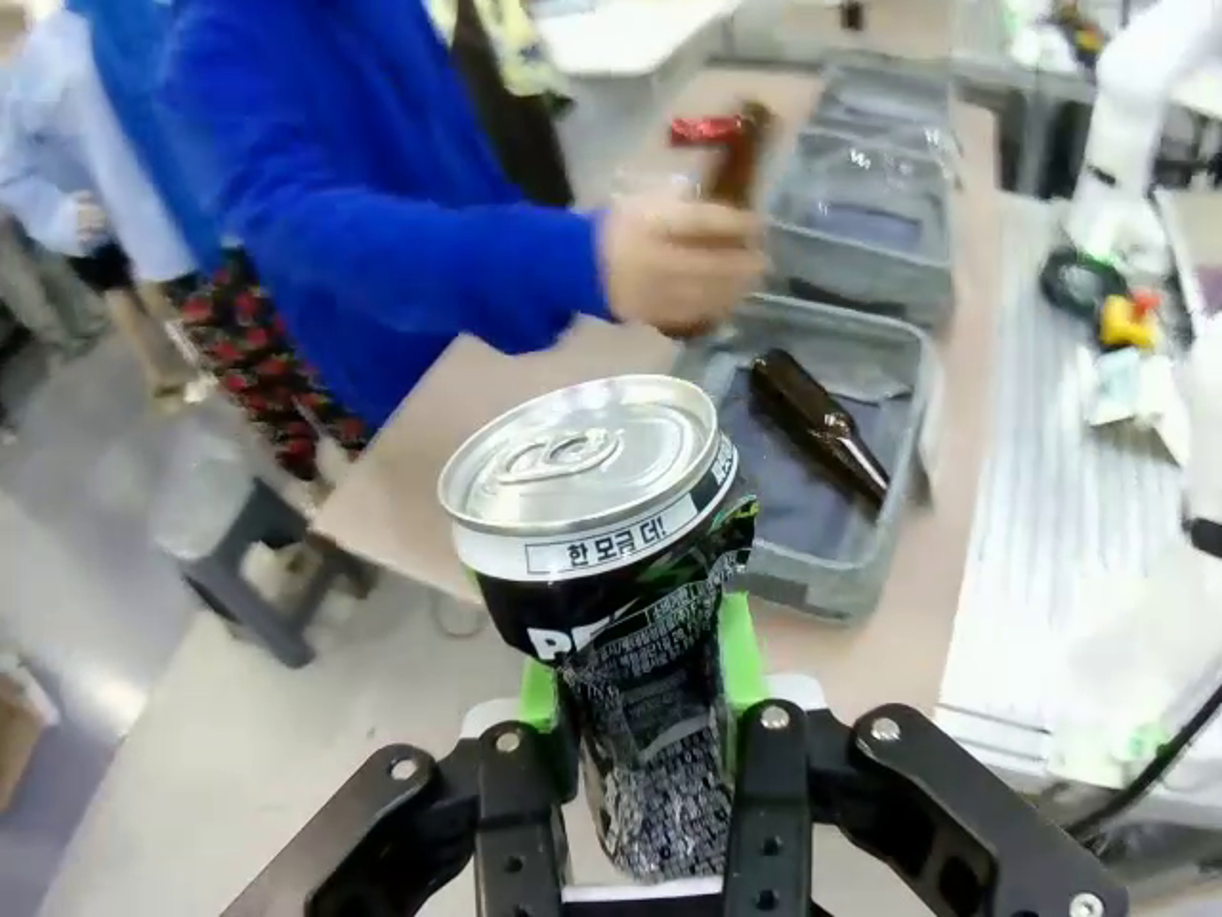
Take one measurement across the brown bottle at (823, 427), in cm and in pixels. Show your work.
True span ~ 5.4 cm
Edge pixels: (801, 450), (843, 408)
Span in the image = sqrt((843 - 801)**2 + (450 - 408)**2) = 59 px
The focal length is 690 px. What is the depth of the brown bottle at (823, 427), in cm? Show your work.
Distance = focal length * true span / span in the image = 690 * 5.4 / 59 = 63.2 cm
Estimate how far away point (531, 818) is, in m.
0.088
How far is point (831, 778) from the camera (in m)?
0.094
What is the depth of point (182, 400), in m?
1.905
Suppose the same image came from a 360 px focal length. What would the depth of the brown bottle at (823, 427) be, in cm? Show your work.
Distance = focal length * true span / span in the image = 360 * 5.4 / 59 = 32.9 cm
